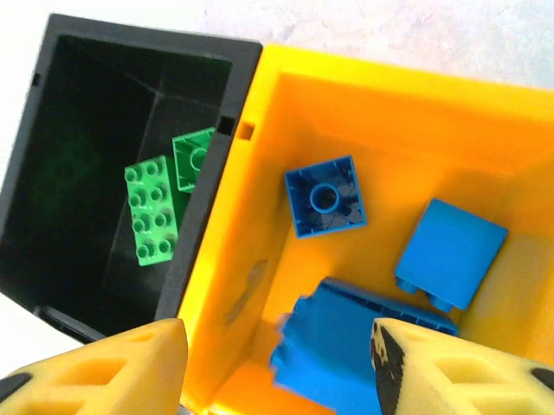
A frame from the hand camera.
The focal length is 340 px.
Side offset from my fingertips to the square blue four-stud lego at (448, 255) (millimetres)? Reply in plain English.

The sideways correction needed to align the end effector with the square blue four-stud lego at (448, 255) is 74 mm to the right.

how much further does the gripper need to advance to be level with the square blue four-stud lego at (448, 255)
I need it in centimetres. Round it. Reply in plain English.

For the fingertips to be even with the square blue four-stud lego at (448, 255), the arm must advance 5 cm.

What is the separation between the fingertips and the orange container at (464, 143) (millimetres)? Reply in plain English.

Measured from the fingertips, the orange container at (464, 143) is 109 mm away.

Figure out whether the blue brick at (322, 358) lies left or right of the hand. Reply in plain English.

Relative to the end effector, the blue brick at (322, 358) falls on the right.

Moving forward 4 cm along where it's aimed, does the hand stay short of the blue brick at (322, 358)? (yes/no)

No

